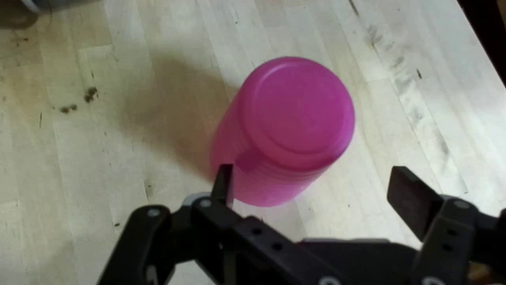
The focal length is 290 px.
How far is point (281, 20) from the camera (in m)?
0.249
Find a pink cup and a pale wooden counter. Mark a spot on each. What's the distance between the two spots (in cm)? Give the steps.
Pink cup: pixel (297, 111), depth: about 13.9 cm
Pale wooden counter: pixel (59, 170), depth: about 18.4 cm
Offset in the image plane: about 14.8 cm
Depth offset = 18.4 - 13.9 = 4.5 cm
Total distance = sqrt(offset in the image plane^2 + depth offset^2) = sqrt(14.8^2 + 4.5^2) = 15.5 cm
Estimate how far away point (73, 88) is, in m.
0.200
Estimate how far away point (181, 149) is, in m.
0.202
